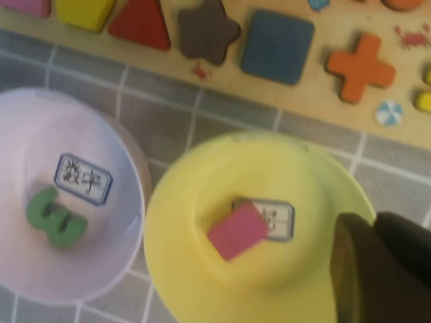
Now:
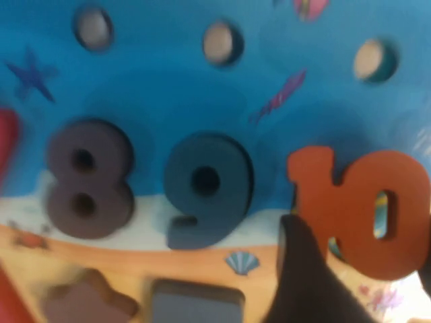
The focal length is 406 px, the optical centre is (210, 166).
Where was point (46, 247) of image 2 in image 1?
out of view
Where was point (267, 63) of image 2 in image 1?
out of view
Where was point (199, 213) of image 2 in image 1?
out of view
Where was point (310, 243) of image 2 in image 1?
on the gripper
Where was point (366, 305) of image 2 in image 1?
[397, 42]
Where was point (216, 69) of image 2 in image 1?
out of view
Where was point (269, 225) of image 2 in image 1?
out of view
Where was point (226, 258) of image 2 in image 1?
out of view
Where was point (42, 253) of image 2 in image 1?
out of view
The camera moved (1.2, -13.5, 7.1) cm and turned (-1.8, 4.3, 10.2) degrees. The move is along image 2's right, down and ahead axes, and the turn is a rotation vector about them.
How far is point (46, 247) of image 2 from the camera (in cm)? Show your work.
In image 1: out of view, so can't triangulate
Estimated depth ≈ 14.9 cm
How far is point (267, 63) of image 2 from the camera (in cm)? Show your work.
In image 1: out of view, so can't triangulate
Estimated depth ≈ 12.0 cm
